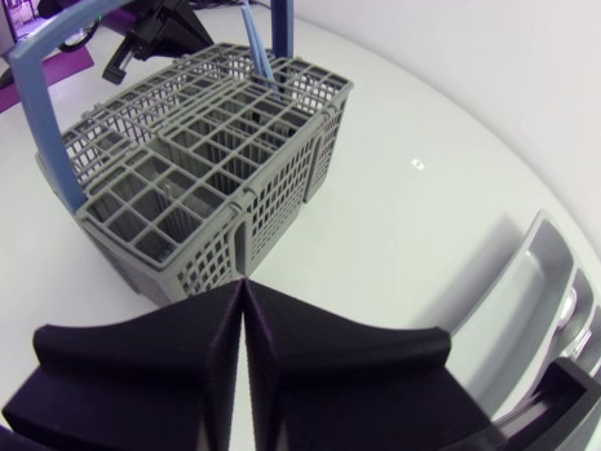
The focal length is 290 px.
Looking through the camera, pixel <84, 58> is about forty-seven centimetres away.
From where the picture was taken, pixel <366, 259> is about twenty-seven centimetres away.
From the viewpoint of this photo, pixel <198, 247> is thirteen centimetres away.
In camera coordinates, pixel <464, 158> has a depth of forty centimetres.
